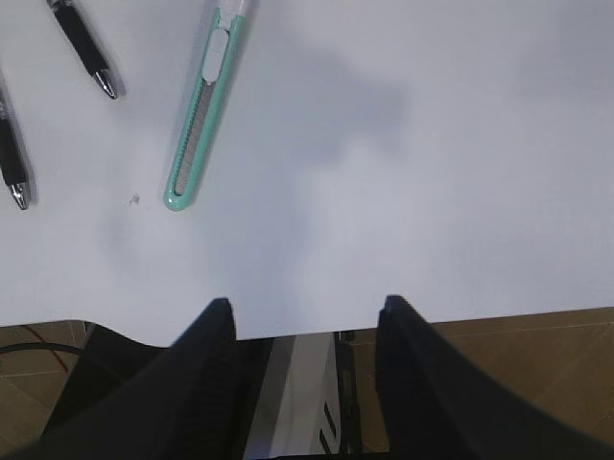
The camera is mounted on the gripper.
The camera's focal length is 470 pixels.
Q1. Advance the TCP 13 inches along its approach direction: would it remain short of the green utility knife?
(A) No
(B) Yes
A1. A

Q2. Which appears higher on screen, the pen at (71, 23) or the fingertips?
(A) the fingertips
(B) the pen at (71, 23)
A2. B

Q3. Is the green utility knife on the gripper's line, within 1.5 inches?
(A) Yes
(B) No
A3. B

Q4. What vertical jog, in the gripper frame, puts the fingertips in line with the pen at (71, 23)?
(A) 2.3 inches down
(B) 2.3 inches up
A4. B

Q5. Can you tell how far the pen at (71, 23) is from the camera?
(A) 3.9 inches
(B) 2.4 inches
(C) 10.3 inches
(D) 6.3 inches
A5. C

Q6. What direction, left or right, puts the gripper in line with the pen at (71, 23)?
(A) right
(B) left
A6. B

